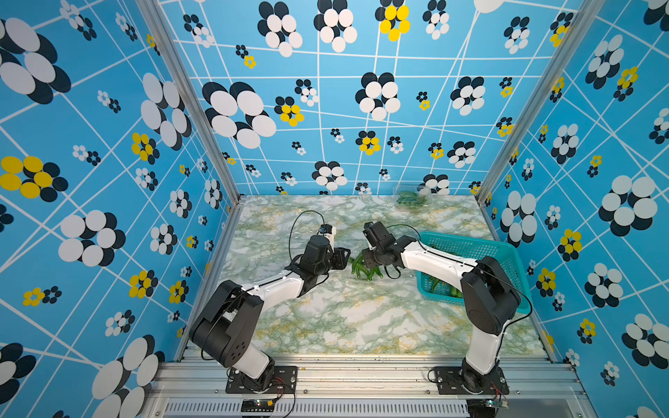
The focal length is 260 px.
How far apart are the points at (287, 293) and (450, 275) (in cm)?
36.8
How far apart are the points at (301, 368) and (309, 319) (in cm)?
14.4
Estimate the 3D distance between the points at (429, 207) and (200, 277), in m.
0.995
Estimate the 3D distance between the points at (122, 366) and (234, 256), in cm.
45.7
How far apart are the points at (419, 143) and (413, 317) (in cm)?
67.3
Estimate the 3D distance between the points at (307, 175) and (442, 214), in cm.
63.8
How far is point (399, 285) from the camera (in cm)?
94.7
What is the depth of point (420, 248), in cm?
63.4
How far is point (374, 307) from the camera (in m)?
0.898
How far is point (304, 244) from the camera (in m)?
1.058
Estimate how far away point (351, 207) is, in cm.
119.6
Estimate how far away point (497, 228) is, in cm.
114.2
